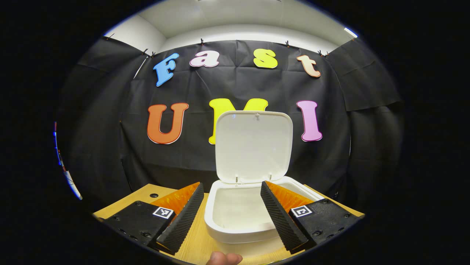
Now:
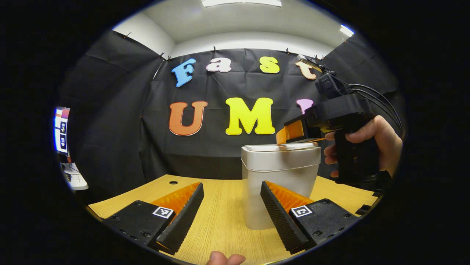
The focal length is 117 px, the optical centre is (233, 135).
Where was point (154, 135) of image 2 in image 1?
[134, 142]
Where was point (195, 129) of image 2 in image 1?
[174, 137]
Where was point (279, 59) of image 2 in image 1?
[277, 52]
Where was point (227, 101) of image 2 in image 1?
[211, 103]
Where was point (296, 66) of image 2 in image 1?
[297, 61]
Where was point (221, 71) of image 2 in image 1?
[207, 66]
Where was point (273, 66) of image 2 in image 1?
[270, 60]
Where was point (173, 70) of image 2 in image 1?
[155, 67]
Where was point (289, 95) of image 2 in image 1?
[289, 95]
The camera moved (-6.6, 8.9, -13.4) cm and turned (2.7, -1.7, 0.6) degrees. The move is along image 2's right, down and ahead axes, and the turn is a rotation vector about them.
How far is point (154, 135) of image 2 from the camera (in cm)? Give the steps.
In image 1: (134, 142)
Lens distortion: too large to triangulate
Depth by eye ≈ 73.4 cm
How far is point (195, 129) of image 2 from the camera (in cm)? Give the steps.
In image 1: (174, 137)
Lens distortion: too large to triangulate
Depth by eye ≈ 76.9 cm
